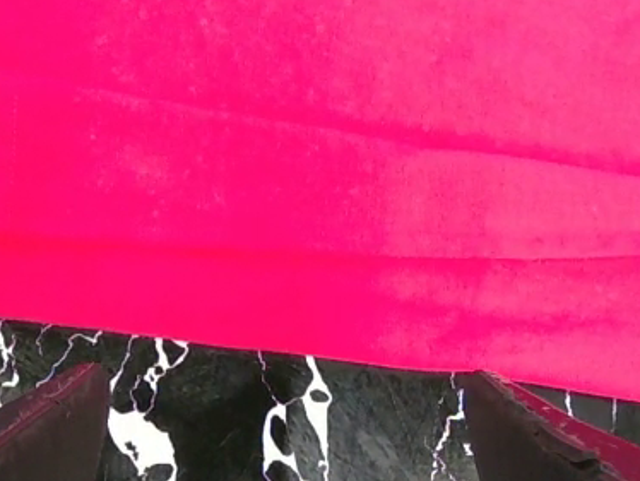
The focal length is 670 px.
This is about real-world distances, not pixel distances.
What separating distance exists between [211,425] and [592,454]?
150 millimetres

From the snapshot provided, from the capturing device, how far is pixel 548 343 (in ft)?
0.885

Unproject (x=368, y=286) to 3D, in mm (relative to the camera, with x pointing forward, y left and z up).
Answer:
(250, -18, -17)

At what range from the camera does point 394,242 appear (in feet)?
0.850

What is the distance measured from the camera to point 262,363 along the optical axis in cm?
23.1

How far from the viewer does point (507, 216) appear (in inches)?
10.99

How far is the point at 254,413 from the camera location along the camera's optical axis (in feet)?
0.740

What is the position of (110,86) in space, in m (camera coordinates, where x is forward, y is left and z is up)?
(0.238, 0.074, 0.054)

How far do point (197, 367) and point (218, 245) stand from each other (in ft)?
0.141

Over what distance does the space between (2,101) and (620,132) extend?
0.258 metres

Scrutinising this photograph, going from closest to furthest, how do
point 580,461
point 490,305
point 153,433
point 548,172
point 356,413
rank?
point 580,461 < point 153,433 < point 356,413 < point 490,305 < point 548,172

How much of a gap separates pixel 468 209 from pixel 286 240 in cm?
7.9

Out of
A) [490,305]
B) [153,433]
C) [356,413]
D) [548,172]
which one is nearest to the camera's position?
[153,433]

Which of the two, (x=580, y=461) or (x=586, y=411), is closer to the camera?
(x=580, y=461)

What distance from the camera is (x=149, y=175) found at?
0.232 m

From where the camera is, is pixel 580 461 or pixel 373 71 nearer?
pixel 580 461

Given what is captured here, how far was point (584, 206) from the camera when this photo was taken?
294 millimetres

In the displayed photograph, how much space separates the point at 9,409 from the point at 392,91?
0.207 meters

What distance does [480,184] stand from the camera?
0.279 m

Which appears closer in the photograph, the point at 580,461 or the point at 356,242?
the point at 580,461

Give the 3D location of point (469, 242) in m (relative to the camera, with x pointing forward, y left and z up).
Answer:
(0.270, -0.059, -0.001)

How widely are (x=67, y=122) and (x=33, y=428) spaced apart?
14.6 cm

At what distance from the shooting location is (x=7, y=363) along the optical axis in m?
0.205
